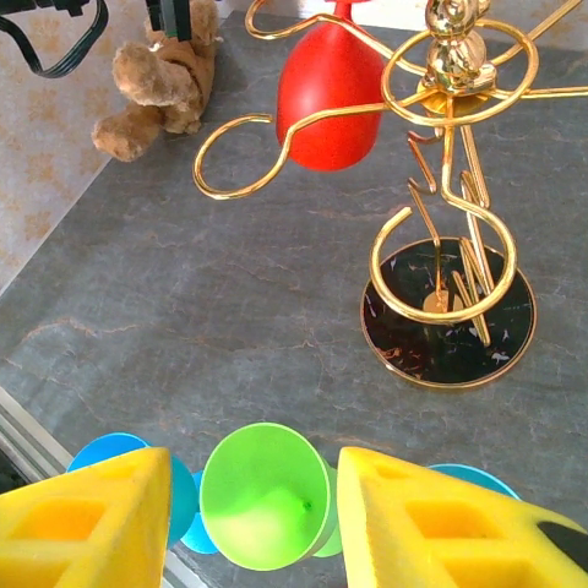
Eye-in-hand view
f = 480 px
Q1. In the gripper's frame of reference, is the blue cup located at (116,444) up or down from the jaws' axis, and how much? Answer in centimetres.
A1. The up/down move of the end effector in its own frame that lines it up with the blue cup located at (116,444) is 18.1 centimeters down.

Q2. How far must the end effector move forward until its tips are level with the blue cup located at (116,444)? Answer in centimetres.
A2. Something like 19.6 centimeters.

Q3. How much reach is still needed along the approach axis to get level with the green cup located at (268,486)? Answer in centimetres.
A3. The green cup located at (268,486) is 19.3 centimeters ahead.

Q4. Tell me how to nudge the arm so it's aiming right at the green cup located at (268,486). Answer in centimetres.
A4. 1.1 centimeters to the right and 22.2 centimeters down to line up with the green cup located at (268,486).

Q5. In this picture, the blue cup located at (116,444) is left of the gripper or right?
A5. From what I can see, left.

